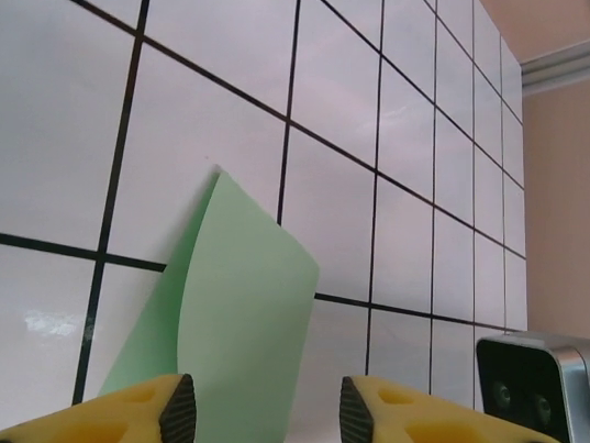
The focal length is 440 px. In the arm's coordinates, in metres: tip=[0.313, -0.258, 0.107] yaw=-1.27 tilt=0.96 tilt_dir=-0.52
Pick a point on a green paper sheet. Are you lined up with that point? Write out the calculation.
Green paper sheet: pixel (225, 316)
Spot straight below the gripper: (73, 351)
Error right in the picture ~ 0.073 m
Error up in the picture ~ 0.011 m
Picture right, in the arm's axes = (cos(yaw), sin(yaw)) = (cos(-1.27), sin(-1.27)) = (0.296, -0.955)
Picture up, in the arm's axes = (-sin(yaw), cos(yaw)) = (0.955, 0.296)
Move = error right * picture right + error up * picture up = 0.073 * (0.296, -0.955) + 0.011 * (0.955, 0.296) = (0.032, -0.066) m
Target = tip + move = (0.313, -0.258) + (0.032, -0.066) = (0.345, -0.324) m
Length of the move = sqrt(0.032**2 + (-0.066)**2) = 0.073 m
Lined up (within 0.02 m)? 0.073 >= 0.02, so no
